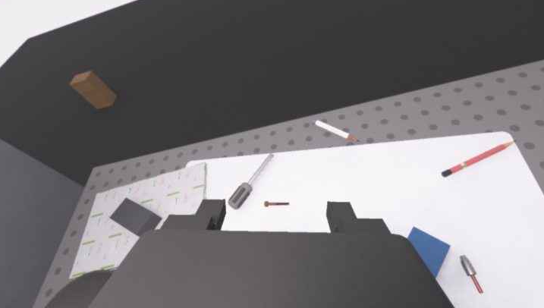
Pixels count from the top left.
Operator: Can you tell me which is farther away, pixel 212,205 or the bolt located at 268,203? Answer in a sentence.
Robot: The farther one is the bolt located at 268,203.
Operator: Say the depth of the block located at 429,249. No need to be exact. Tell me briefly.
Robot: Roughly 28 cm.
Operator: distance from camera to the screwdriver located at 246,187? No need to be exact. Tell me briefly.
Robot: Close to 42 cm.
